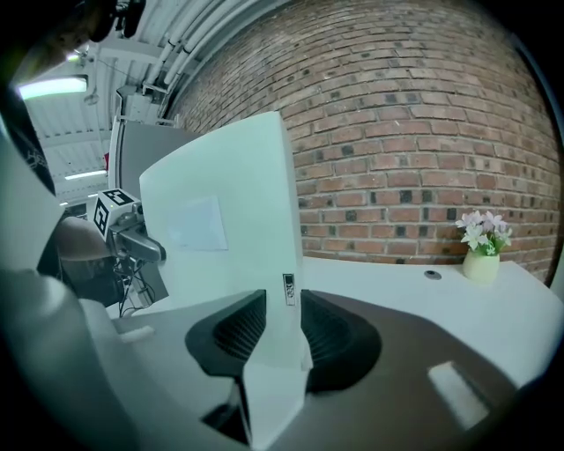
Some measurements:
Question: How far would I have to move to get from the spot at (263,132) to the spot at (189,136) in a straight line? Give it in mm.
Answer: About 900 mm.

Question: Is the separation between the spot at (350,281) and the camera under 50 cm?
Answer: Yep.

